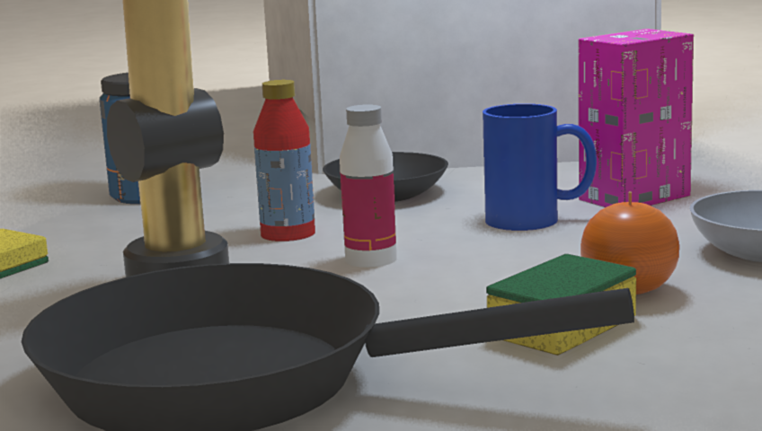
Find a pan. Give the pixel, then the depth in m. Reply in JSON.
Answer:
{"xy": [251, 339], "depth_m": 0.929}

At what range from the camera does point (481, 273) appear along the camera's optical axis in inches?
42.03

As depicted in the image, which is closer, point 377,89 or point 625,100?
point 625,100

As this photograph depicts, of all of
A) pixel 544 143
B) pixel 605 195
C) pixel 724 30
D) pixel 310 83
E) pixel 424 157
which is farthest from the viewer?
pixel 724 30

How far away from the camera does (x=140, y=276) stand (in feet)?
3.138

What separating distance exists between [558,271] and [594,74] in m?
0.346

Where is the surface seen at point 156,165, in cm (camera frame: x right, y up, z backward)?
(-18.0, 4.0, -101.8)

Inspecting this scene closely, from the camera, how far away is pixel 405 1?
1.390 metres

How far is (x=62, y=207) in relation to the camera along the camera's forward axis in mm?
1346

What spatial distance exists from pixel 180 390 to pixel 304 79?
3.468 ft

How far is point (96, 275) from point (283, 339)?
26.0 centimetres

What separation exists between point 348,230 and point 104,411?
0.366 m

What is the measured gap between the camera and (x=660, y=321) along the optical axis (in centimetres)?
93.8

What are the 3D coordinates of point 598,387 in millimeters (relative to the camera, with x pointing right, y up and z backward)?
(142, -112, -827)

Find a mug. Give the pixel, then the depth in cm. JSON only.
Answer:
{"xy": [527, 165], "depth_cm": 116.8}

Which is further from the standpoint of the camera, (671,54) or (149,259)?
(671,54)

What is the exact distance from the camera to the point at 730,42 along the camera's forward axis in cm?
228.0

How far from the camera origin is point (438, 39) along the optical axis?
1.402m

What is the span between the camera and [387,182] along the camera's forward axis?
1.086 meters
